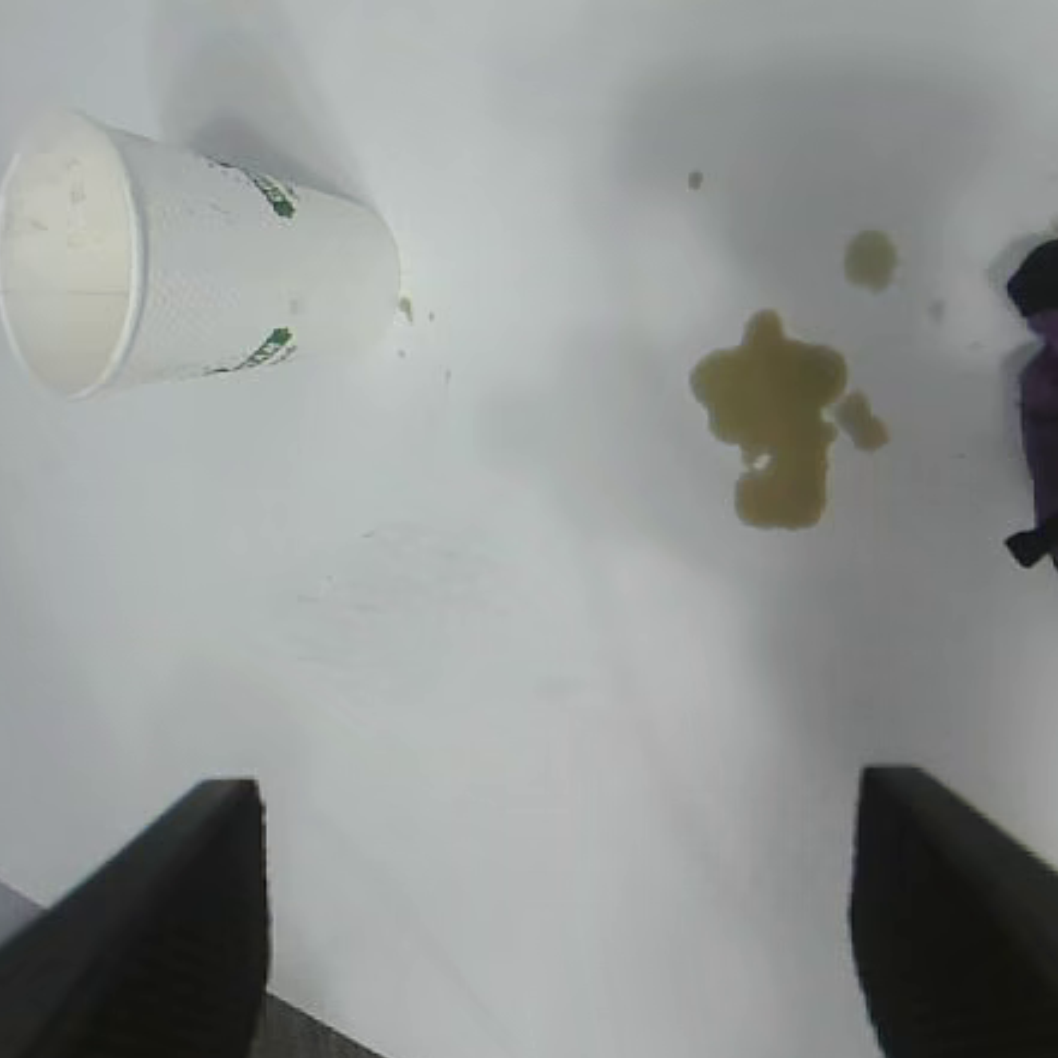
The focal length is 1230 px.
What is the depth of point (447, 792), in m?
0.456
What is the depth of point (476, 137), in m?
0.416
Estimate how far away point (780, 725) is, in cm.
35.9
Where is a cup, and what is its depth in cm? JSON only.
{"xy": [152, 262], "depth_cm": 35.2}
